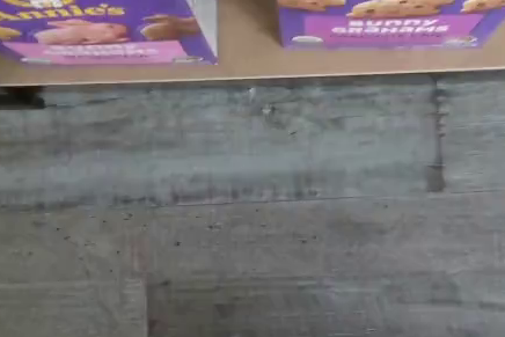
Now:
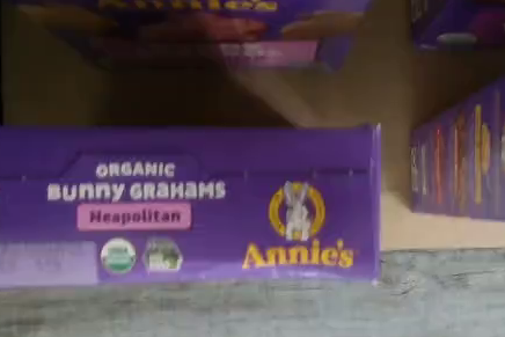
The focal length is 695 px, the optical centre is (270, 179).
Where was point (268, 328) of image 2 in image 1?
[182, 163]
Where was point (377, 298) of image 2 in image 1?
[270, 138]
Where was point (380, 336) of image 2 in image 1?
[273, 168]
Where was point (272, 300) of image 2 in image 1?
[186, 141]
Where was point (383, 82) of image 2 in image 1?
out of view
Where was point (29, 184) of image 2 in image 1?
out of view
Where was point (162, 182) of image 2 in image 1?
out of view
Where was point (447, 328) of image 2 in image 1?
[327, 161]
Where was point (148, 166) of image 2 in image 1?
out of view
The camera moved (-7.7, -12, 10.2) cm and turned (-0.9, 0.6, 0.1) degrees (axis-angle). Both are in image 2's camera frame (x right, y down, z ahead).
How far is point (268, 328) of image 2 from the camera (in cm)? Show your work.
In image 1: (182, 163)
Lens distortion: small
Corrected for the turn = (182, 163) rotated by (0.9, -0.6, -0.1) degrees = (175, 152)
Parallax in y = 152 − 328 = -176 px
Pixels from centre = 152 − 179 = -27 px
Depth = (focal length × move down − pixels from centre × move ahead) ÷ parallax = (695 × (-12) − (-27) × 10.2) ÷ (-176) = (-8340 − (-275.4)) ÷ (-176) = -8064.6 ÷ (-176) = 45.8 cm
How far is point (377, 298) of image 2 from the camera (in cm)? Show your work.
In image 1: (270, 138)
Lens distortion: small
Corrected for the turn = (270, 138) rotated by (0.9, -0.6, -0.1) degrees = (263, 127)
Parallax in y = 127 − 298 = -171 px
Pixels from centre = 127 − 179 = -52 px
Depth = (focal length × move down − pixels from centre × move ahead) ÷ parallax = (695 × (-12) − (-52) × 10.2) ÷ (-171) = (-8340 − (-530.4)) ÷ (-171) = -7809.6 ÷ (-171) = 45.7 cm
